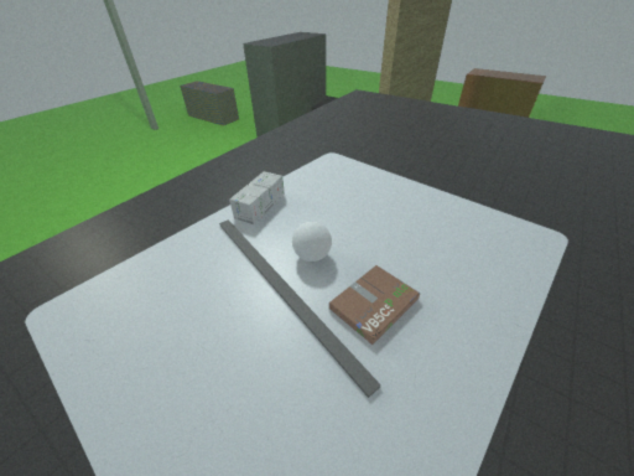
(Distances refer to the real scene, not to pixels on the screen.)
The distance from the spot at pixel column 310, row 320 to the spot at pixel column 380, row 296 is 0.07 m.
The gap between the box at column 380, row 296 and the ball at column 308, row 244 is 0.04 m.
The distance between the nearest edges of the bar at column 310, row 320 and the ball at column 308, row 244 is 0.03 m.
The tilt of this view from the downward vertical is 50 deg.
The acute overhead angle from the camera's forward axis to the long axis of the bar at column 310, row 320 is 37 deg.
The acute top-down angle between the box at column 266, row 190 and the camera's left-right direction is 65 deg.
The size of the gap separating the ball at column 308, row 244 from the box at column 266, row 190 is 0.07 m.
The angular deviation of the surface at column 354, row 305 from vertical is 90 deg.
